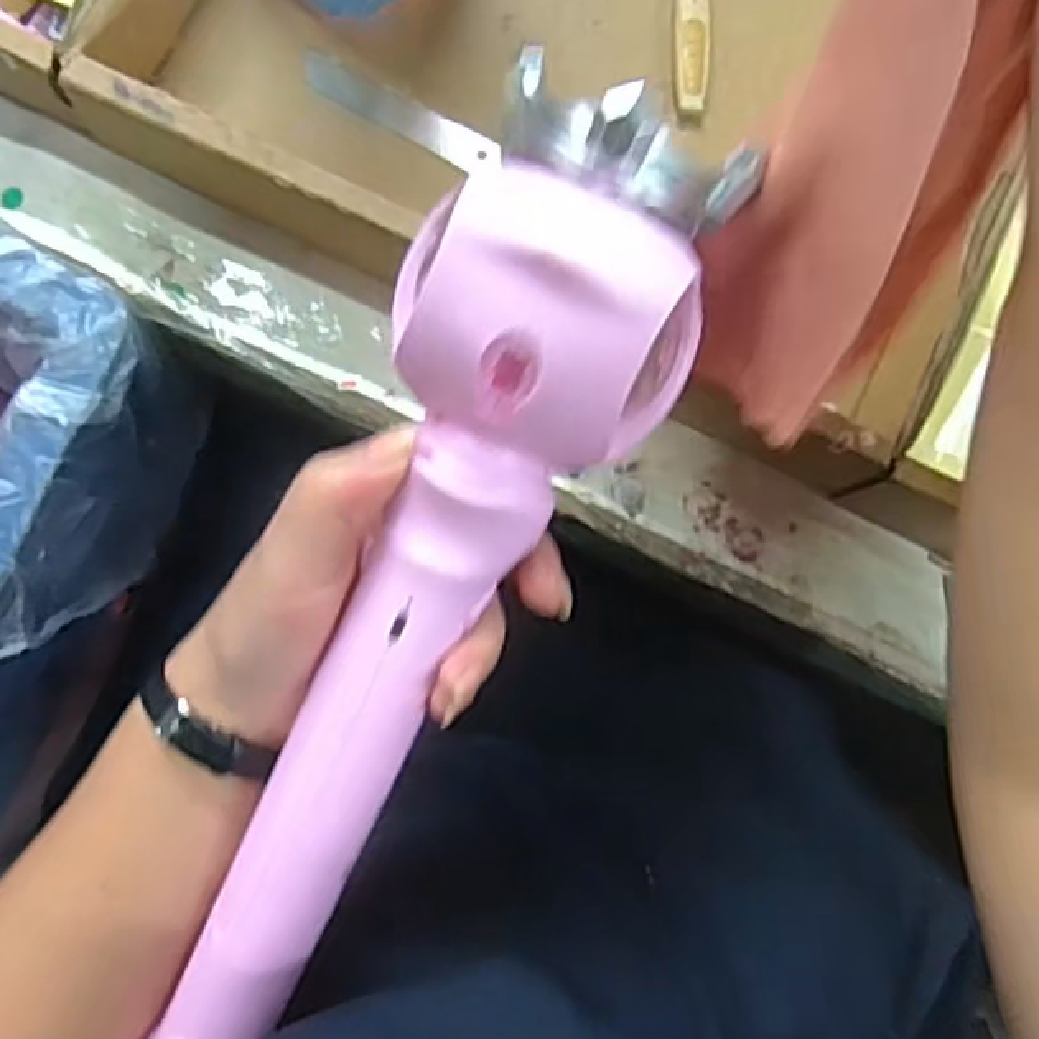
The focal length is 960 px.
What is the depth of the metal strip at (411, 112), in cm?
41.3
